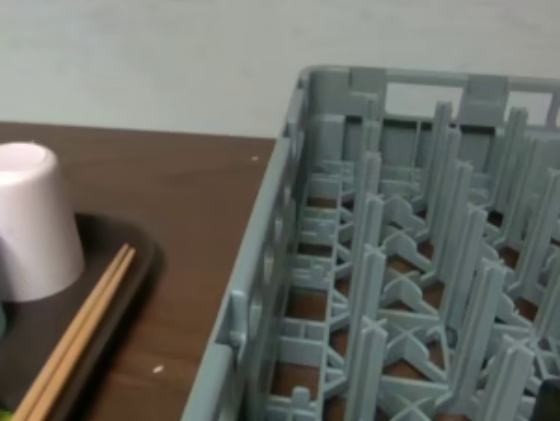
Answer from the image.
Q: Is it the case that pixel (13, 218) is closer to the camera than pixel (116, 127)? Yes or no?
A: yes
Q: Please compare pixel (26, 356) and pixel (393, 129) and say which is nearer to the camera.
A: pixel (26, 356)
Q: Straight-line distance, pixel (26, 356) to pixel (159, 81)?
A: 350 millimeters
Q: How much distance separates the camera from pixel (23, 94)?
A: 621 millimeters
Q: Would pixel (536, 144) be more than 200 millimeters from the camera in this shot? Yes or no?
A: yes
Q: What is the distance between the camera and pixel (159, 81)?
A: 604 millimeters
